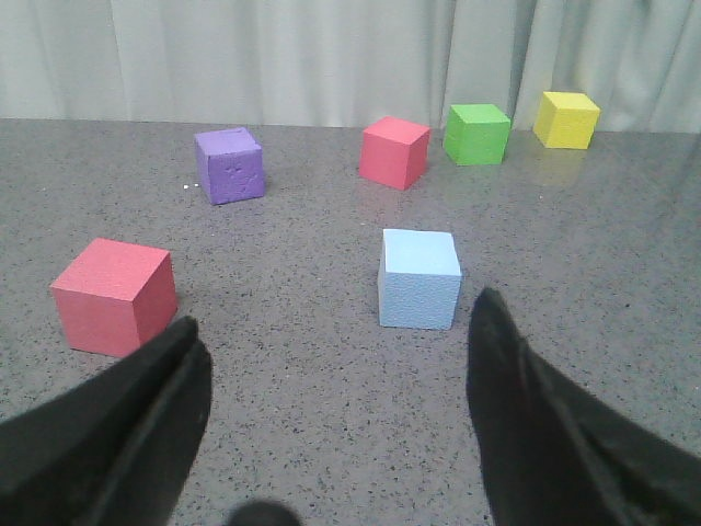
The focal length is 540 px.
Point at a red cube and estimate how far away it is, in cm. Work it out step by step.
Location: (115, 298)
Edge pixels: (50, 287), (175, 309)
Size in pixels = sqrt((175 - 50)^2 + (309 - 287)^2) = 127 px
Physical size ≈ 9.3 cm
Depth = focal length * physical size / size in pixels = 540 * 9.3 / 127 = 39.5 cm
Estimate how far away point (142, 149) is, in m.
0.684
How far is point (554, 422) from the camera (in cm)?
8.0
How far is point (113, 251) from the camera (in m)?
0.407
